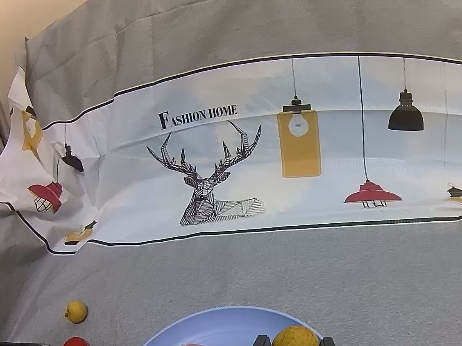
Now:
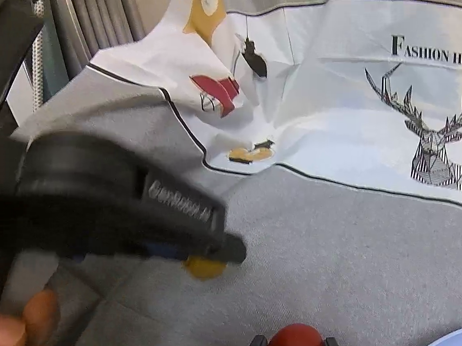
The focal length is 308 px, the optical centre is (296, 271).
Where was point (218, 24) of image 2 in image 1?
[39, 142]
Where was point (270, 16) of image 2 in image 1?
[80, 120]
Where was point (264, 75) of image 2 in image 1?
[82, 170]
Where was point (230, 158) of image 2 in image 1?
[65, 243]
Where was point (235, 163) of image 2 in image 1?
[69, 245]
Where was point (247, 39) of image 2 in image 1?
[66, 144]
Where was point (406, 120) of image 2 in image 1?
[185, 176]
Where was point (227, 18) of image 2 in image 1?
[45, 134]
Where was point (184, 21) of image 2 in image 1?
[22, 140]
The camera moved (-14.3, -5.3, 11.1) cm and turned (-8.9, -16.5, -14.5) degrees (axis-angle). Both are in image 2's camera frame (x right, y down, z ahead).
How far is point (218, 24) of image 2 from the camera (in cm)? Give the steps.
Match in image 1: (39, 142)
Lens distortion: too large to triangulate
Depth: about 25.6 cm
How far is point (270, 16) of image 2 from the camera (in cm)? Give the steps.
Match in image 1: (80, 120)
Lens distortion: too large to triangulate
Depth: about 31.4 cm
